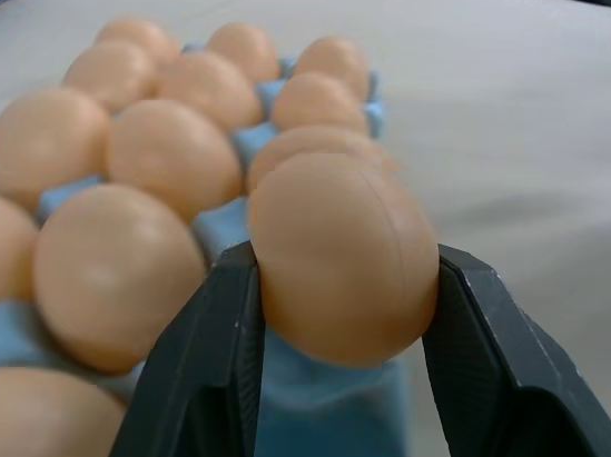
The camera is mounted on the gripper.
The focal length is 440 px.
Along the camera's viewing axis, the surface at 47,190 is 0.142 metres out.
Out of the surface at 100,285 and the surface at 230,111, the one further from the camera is the surface at 230,111.
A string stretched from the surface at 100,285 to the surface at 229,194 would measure 0.056 metres.
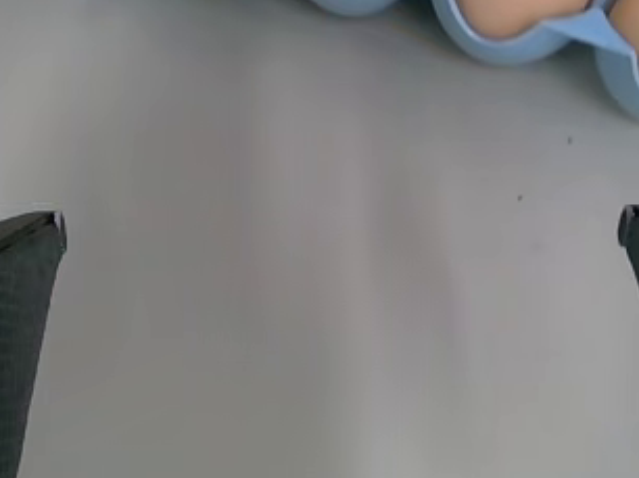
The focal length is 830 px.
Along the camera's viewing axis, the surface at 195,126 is 0.216 metres out.
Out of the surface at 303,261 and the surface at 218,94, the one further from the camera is the surface at 218,94.
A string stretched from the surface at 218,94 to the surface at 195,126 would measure 0.013 metres.
